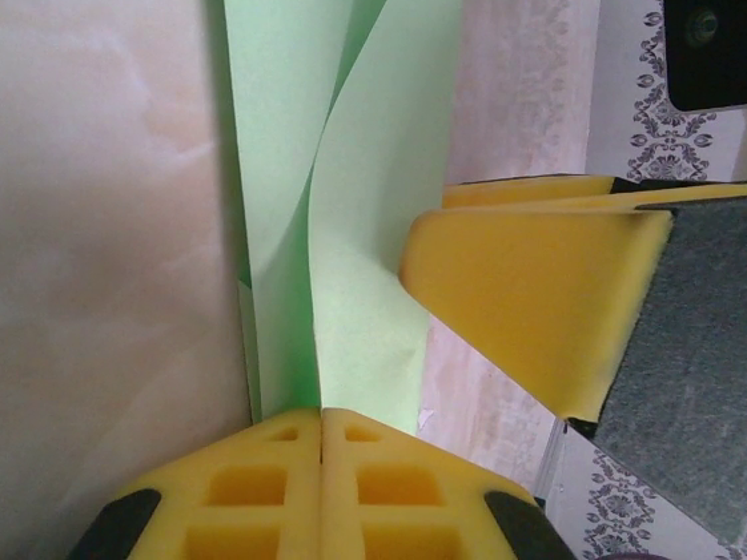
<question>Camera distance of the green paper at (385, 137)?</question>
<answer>Roughly 101 mm.</answer>
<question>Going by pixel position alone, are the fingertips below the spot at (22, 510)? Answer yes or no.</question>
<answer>No.</answer>
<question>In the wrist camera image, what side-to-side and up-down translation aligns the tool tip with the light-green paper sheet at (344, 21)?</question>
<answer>Right 4 mm, then up 67 mm.</answer>
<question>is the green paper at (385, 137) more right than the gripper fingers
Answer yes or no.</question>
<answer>Yes.</answer>
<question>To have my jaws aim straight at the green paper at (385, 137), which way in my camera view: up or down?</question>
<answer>Up.</answer>
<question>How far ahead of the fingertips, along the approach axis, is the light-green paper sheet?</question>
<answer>Roughly 29 mm.</answer>
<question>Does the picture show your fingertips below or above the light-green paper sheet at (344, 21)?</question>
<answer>Below.</answer>
